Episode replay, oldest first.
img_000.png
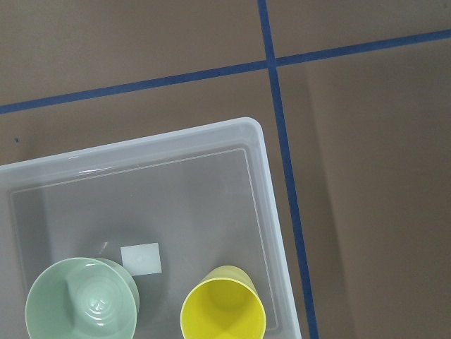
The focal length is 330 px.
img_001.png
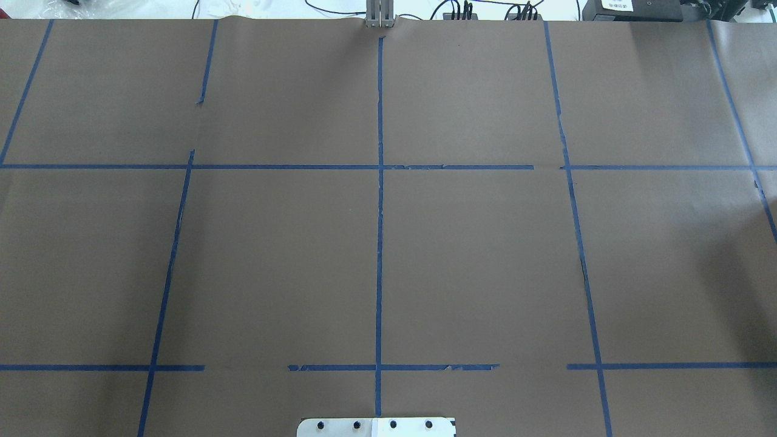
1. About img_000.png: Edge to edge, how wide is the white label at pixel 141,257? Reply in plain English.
Width-wise, the white label at pixel 141,257 comes in at 1.9 inches.
